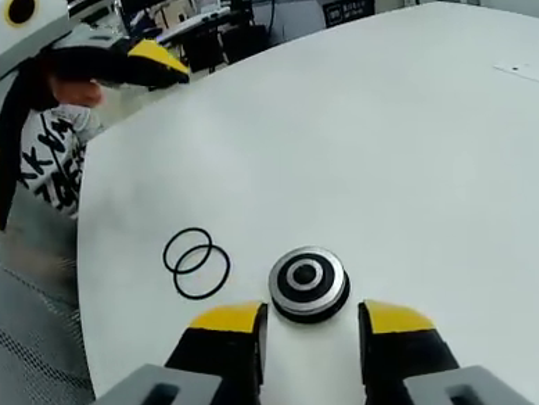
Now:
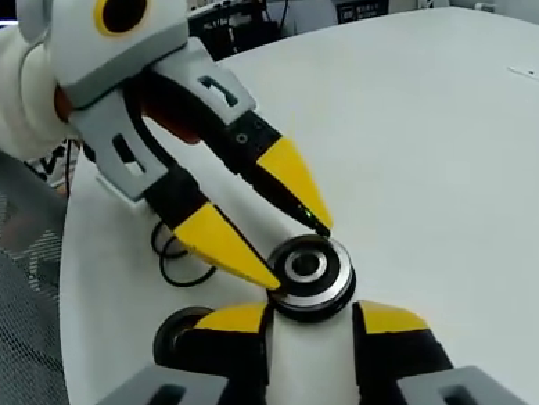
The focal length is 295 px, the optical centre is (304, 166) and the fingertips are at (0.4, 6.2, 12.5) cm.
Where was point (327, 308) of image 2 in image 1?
[325, 311]
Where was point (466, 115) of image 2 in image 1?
[453, 120]
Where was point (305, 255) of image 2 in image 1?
[304, 266]
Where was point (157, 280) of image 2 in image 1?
[172, 295]
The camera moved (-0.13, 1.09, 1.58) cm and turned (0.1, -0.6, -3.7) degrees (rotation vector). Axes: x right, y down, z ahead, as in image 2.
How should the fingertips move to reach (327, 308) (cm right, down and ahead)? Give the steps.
In image 1: (325, 311)
Lens distortion: too large to triangulate
Estimated depth ≈ 11.6 cm
Right of the camera ≈ 1.0 cm
Down from the camera ≈ 6.1 cm
From the fingertips = (right, down, depth) - fingertips = (1.0, 6.1, 11.6) - (0.4, 6.2, 12.5) = (0.6, -0.1, -0.9) cm
If I closed now, would that point be between the fingertips? yes
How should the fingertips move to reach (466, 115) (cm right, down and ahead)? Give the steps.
In image 1: (453, 120)
Lens distortion: too large to triangulate
Estimated depth ≈ 24.4 cm
Right of the camera ≈ 15.2 cm
Down from the camera ≈ -4.8 cm
From the fingertips = (right, down, depth) - fingertips = (15.2, -4.8, 24.4) - (0.4, 6.2, 12.5) = (14.8, -11.0, 11.9) cm
If I closed now, would that point be between the fingertips? no
